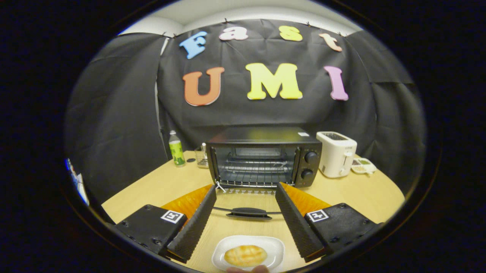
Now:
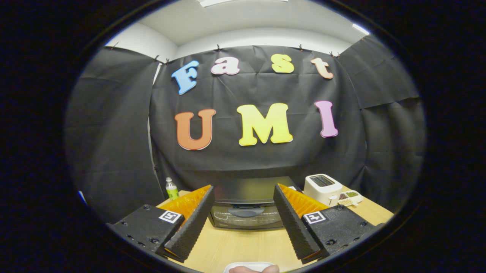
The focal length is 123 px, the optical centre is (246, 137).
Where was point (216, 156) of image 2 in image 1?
[224, 111]
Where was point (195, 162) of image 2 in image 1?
[202, 118]
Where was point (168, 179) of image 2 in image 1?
[172, 132]
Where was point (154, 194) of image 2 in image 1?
[158, 156]
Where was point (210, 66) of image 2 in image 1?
[218, 34]
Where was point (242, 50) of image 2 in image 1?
[250, 22]
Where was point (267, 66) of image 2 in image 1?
[275, 34]
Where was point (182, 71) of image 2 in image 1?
[190, 40]
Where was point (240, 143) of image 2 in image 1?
[249, 96]
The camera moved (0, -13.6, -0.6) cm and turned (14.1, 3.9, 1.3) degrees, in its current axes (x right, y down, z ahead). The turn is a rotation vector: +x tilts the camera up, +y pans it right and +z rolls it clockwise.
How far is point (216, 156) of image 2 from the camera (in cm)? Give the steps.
In image 1: (224, 111)
Lens distortion: too large to triangulate
Estimated depth ≈ 74.3 cm
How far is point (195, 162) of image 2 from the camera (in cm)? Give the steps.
In image 1: (202, 118)
Lens distortion: too large to triangulate
Estimated depth ≈ 73.5 cm
